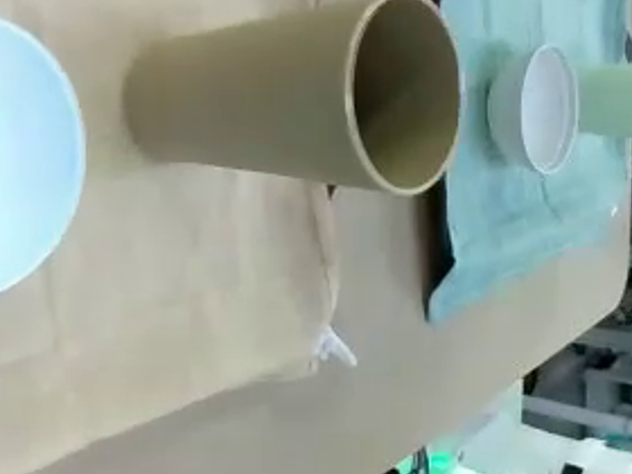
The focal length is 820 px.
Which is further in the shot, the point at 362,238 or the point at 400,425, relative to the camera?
the point at 400,425

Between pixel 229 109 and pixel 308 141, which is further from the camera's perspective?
pixel 229 109

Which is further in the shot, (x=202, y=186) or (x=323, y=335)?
(x=323, y=335)

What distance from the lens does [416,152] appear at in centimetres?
37.7

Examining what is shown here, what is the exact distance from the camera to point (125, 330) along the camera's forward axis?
1.414ft

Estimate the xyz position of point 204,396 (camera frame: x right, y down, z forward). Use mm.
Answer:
(-64, 89, 456)

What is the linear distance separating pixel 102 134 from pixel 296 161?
123 millimetres

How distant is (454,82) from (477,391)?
446 mm

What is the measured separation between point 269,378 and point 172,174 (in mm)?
160

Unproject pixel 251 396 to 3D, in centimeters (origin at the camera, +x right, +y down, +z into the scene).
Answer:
(-4.3, 10.3, 52.7)

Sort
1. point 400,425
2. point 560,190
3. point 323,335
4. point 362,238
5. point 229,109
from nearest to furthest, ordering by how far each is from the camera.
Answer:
point 229,109, point 323,335, point 362,238, point 400,425, point 560,190

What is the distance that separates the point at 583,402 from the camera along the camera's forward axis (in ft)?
10.789

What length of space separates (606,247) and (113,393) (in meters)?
0.720

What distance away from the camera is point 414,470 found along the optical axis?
0.948 m

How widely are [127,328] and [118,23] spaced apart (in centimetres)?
16.1

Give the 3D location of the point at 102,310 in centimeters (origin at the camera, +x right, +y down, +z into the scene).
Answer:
(-11.3, 3.7, 42.2)

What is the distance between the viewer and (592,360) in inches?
128.55

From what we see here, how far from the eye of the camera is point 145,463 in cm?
46.3

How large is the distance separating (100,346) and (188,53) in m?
0.157

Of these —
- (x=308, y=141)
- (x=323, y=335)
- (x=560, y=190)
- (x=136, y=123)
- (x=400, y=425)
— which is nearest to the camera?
(x=308, y=141)

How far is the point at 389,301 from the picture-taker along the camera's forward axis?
0.631 meters

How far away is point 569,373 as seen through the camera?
3.136 meters

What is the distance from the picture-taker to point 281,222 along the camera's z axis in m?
0.509
